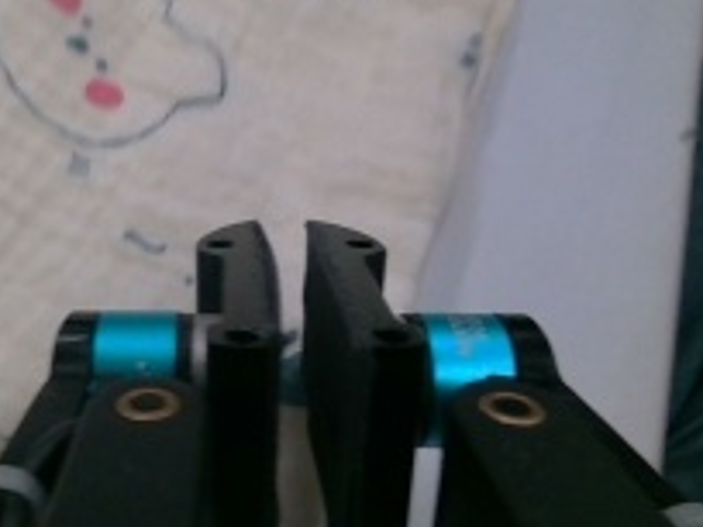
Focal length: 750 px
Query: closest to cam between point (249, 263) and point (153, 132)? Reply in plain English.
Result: Pretty sure it's point (249, 263).
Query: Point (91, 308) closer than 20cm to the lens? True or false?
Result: true
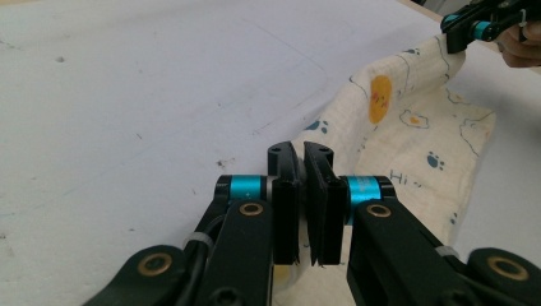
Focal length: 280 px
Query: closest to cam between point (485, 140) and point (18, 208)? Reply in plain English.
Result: Pretty sure it's point (18, 208).
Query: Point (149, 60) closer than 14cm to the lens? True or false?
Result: false
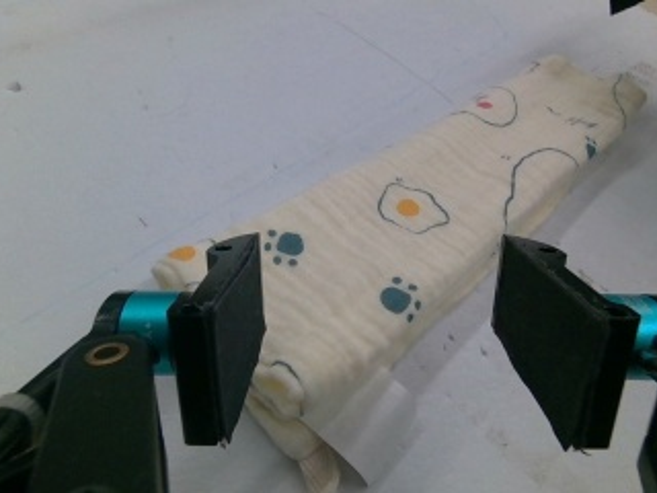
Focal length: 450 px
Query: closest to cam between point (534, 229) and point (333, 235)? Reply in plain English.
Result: Pretty sure it's point (333, 235).
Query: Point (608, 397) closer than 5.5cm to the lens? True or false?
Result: false
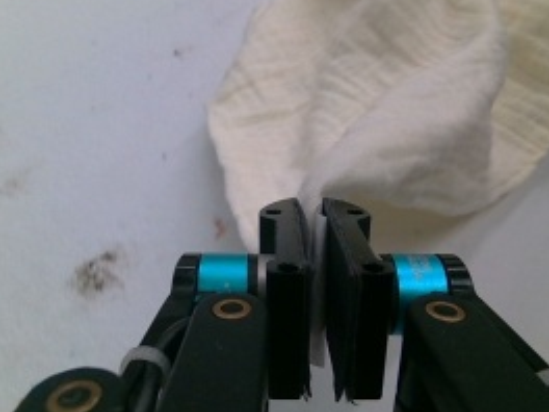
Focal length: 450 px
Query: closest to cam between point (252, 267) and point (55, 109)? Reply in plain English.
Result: Pretty sure it's point (252, 267).
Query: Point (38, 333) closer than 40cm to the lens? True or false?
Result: true
